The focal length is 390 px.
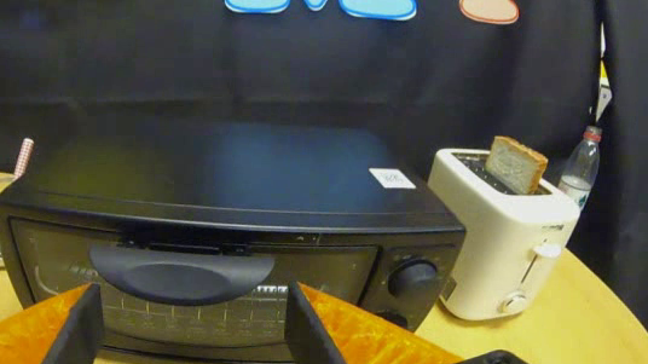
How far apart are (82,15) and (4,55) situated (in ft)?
0.587

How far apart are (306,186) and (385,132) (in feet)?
1.675

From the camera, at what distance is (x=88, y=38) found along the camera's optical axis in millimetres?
523

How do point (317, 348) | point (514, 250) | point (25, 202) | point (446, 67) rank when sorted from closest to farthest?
1. point (317, 348)
2. point (25, 202)
3. point (514, 250)
4. point (446, 67)

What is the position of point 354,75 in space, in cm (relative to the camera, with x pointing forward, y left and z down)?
(68.3, -6.3, -21.5)

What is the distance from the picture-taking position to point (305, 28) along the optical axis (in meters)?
0.623

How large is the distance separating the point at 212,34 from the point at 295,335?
1.937 ft

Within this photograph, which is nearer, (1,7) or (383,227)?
(383,227)

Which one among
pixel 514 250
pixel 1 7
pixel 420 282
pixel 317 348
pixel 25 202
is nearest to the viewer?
pixel 317 348

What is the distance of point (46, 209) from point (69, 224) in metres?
0.017

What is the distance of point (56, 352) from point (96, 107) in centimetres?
62.4

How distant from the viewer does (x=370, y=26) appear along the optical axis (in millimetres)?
652

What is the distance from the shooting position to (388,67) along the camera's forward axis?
69.4 cm

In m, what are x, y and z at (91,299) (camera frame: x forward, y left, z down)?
(0.122, 0.082, 0.055)

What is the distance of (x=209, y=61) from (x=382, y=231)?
1.675 ft

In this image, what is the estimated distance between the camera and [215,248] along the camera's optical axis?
20.6 centimetres

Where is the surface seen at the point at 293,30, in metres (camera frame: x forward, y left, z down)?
(0.619, 0.042, -0.293)

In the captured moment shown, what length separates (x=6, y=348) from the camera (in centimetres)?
7.5

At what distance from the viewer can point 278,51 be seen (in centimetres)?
62.8

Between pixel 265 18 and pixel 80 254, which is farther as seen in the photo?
pixel 265 18

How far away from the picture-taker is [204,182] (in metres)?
0.249

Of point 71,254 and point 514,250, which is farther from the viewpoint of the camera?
point 514,250

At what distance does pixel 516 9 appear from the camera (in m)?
0.725
